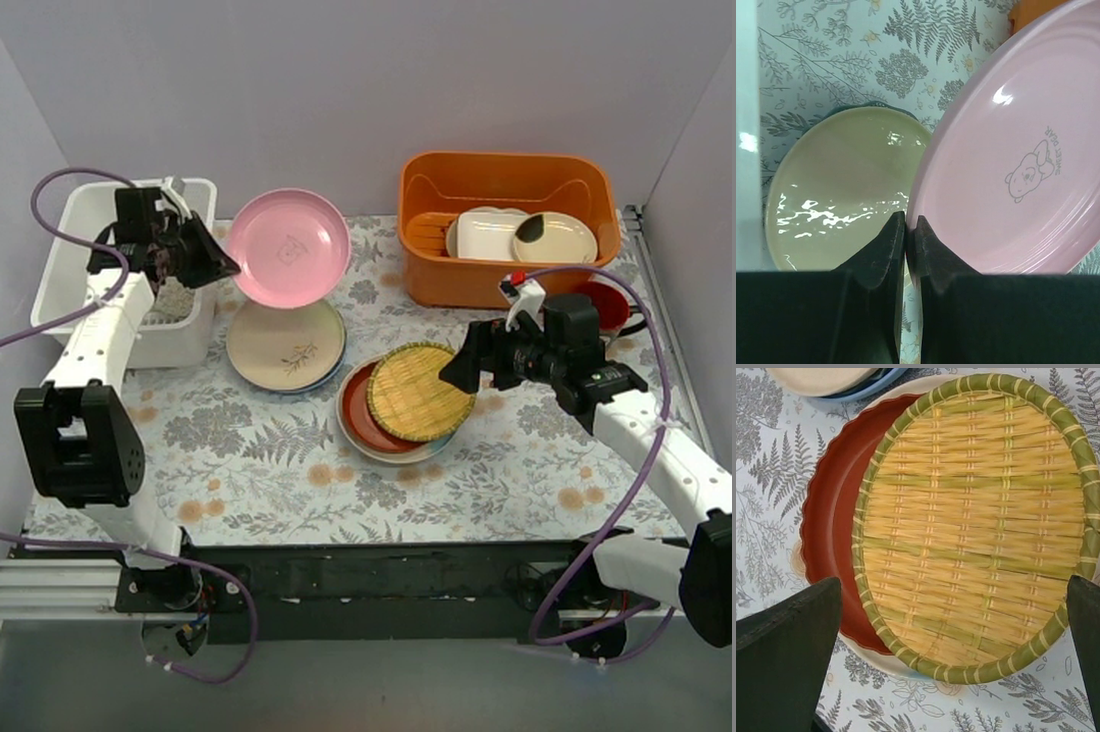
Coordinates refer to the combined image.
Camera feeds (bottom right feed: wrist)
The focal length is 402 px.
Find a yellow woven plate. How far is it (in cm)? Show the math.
Pixel: (973, 525)
Endpoints: (928, 675), (1027, 380)
Size in pixels = √((1027 − 928)² + (675 − 380)²) = 311 px
Actual size ≈ 17.1 cm
Depth = focal length × actual size / size in pixels = 402 × 17.1 / 311 = 22.1 cm
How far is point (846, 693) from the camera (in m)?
0.355
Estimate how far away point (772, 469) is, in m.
0.430
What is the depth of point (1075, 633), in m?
0.140
